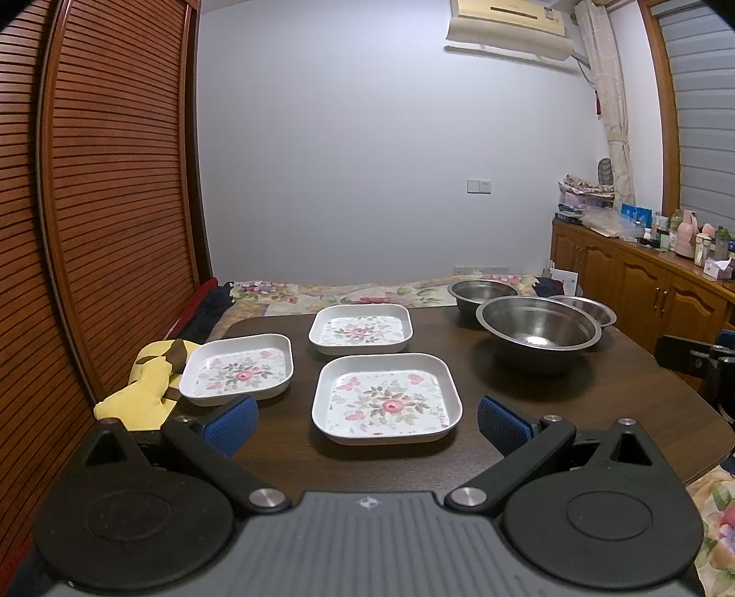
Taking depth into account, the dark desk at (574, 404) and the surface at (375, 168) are 204 cm apart.
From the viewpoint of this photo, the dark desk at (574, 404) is 34 cm away.
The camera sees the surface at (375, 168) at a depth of 207 cm.
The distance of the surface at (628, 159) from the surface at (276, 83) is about 238 cm.
